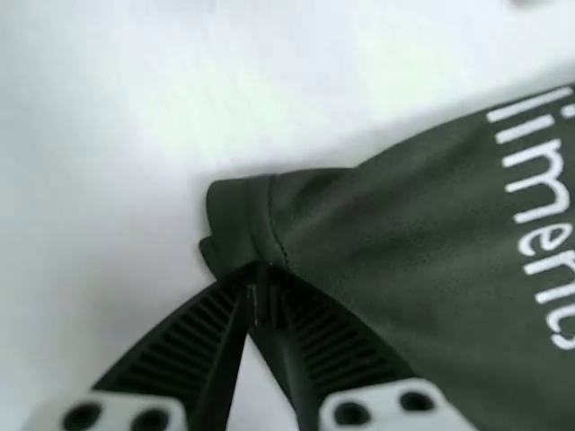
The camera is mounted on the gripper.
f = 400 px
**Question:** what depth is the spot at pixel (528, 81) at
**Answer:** Somewhere near 0.110 m.

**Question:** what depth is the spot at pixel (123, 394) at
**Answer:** Somewhere near 0.078 m.

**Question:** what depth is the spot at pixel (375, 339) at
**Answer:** Somewhere near 0.096 m.

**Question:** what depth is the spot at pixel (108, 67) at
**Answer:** Somewhere near 0.121 m.

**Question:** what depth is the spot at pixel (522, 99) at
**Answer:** Somewhere near 0.112 m.

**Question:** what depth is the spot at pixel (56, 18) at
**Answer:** Somewhere near 0.118 m.

